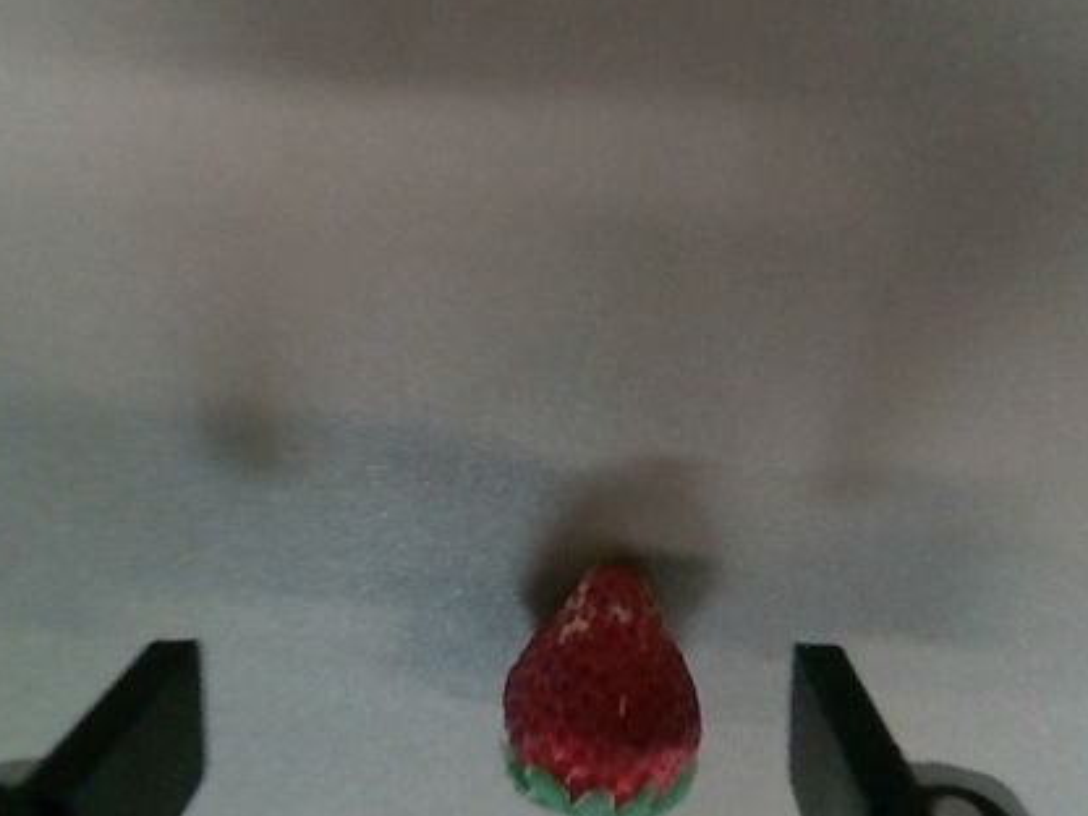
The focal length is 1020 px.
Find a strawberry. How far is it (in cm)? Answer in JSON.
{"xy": [597, 697], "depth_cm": 14.5}
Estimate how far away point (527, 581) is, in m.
0.160
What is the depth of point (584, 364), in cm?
13.8
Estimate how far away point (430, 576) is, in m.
0.160
